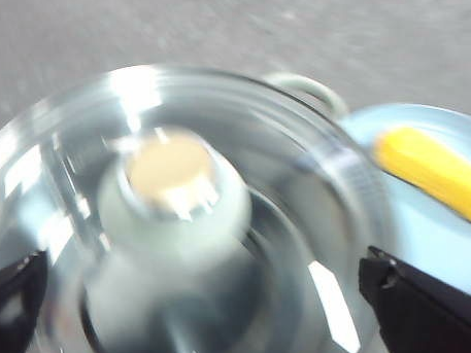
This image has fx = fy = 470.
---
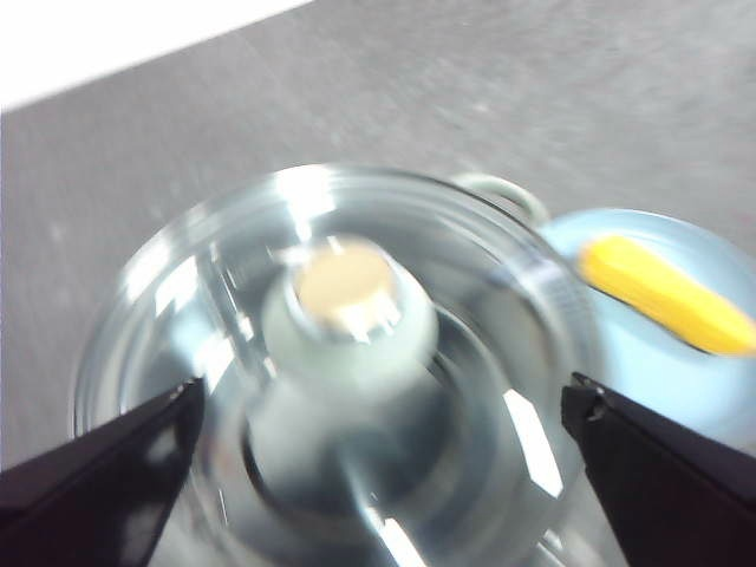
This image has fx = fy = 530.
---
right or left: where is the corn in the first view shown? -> Right
